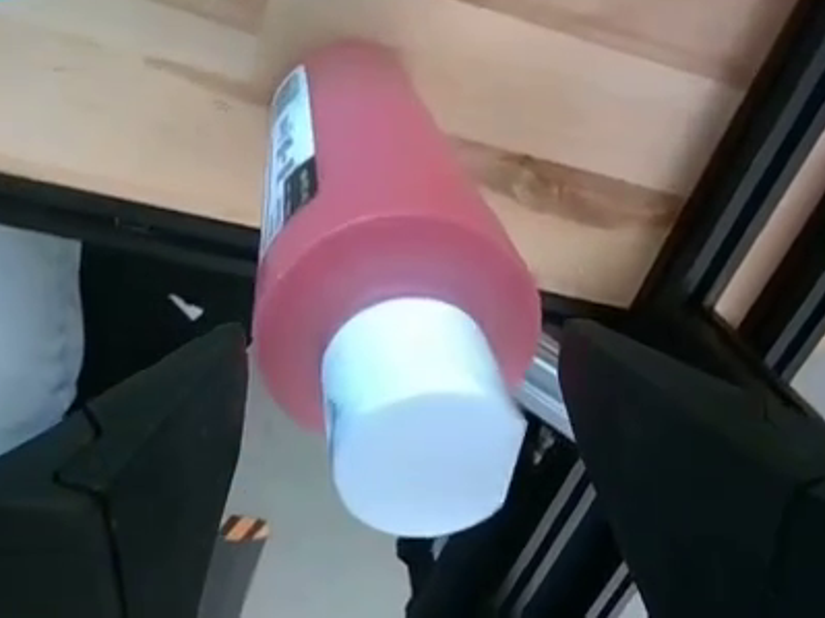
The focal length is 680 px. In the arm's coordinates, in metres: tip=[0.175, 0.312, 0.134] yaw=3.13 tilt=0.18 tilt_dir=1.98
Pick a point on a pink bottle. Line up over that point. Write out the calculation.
Pink bottle: at (398, 298)
Going straight down, the gripper lands at: (420, 358)
Gap right in the image ≈ -0.003 m
Gap up in the image ≈ 0.010 m
Image right, in the arm's axes = (cos(yaw), sin(yaw)) = (cos(3.13), sin(3.13)) = (-1.000, 0.012)
Image up, in the arm's axes = (-sin(yaw), cos(yaw)) = (-0.012, -1.000)
Move = gap right × image right + gap up × image up = -0.003 × (-1.000, 0.012) + 0.010 × (-0.012, -1.000) = (0.003, -0.010) m
New position = tip + move = (0.175, 0.312) + (0.003, -0.010) = (0.178, 0.302) m
Length of the move = √(0.003² + (-0.010)²) = 0.010 m
Lined up before the move (within 0.02 m)? 0.010 < 0.02, so yes
